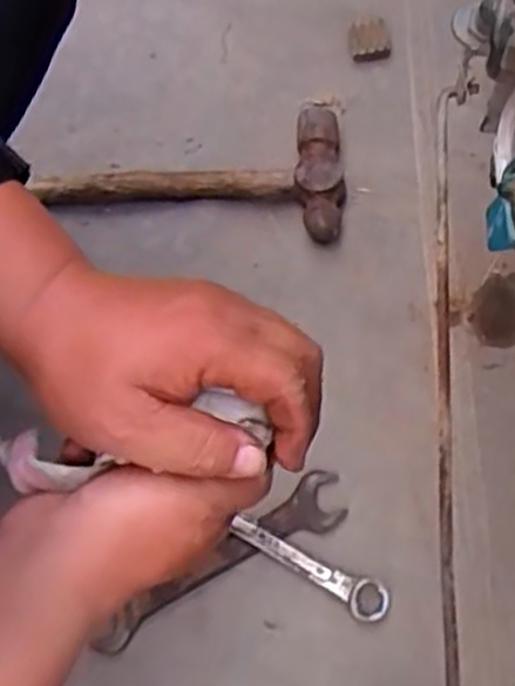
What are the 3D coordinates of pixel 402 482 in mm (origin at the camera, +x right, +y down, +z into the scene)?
(114, 103, 668)

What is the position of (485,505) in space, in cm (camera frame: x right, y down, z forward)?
(17.5, 12.1, 66.0)

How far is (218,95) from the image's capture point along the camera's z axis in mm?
775

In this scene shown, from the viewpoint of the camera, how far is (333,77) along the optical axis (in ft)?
2.542

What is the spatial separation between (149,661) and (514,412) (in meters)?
0.318

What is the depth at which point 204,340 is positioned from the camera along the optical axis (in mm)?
362

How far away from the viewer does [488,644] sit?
64.1cm

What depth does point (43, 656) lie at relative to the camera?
349 millimetres

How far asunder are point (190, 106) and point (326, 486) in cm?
36.6

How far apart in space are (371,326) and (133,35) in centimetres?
37.5

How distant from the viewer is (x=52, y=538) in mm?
377

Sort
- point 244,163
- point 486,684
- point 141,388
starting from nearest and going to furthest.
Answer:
point 141,388 < point 486,684 < point 244,163

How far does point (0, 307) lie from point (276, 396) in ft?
0.400

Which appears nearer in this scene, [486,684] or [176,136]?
[486,684]

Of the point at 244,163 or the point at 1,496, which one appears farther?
the point at 244,163

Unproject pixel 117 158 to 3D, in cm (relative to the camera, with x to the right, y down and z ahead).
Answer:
(-13.0, -17.2, 77.4)

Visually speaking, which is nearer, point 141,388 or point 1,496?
point 141,388

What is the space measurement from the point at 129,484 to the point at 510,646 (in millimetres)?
379

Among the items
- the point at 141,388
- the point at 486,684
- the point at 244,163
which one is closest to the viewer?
the point at 141,388

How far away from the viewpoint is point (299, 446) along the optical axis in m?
0.385

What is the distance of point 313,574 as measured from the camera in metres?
0.653

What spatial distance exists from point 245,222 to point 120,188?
4.48 inches

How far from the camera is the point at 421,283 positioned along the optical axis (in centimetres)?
70.1
